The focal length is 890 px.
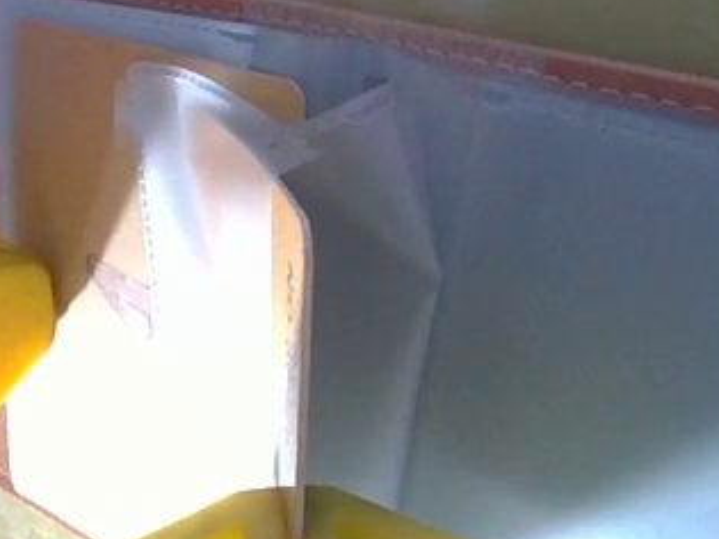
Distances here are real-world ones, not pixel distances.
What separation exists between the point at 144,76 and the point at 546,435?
7.4 cm

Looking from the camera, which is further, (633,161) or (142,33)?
(142,33)

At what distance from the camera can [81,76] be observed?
0.137 m

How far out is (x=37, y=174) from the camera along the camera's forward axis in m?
0.150

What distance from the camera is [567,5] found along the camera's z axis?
0.097 metres

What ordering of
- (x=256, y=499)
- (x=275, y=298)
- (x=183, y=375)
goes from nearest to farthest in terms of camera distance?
(x=256, y=499), (x=275, y=298), (x=183, y=375)

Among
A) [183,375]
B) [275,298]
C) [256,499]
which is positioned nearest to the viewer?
[256,499]

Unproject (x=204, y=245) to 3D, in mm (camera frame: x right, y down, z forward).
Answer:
(-22, -4, 126)

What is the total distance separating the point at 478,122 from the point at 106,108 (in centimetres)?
6.2

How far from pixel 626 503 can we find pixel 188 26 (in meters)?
0.084

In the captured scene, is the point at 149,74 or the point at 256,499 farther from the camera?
the point at 149,74

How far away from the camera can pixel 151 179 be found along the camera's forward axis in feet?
0.430

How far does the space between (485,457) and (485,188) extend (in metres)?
0.036

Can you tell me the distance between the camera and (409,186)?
0.362 ft

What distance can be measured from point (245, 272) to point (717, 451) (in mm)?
61

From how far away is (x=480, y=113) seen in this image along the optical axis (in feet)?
0.343

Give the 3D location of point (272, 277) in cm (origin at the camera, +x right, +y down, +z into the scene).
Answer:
(-1.1, 0.1, 11.5)

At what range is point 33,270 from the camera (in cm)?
13.8

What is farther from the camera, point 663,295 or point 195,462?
point 195,462

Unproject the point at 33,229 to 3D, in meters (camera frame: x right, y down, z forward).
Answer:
(-0.059, -0.007, 0.155)

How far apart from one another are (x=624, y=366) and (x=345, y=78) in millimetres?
48

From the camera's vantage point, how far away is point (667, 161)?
96 millimetres

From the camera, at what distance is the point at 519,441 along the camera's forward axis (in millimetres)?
116
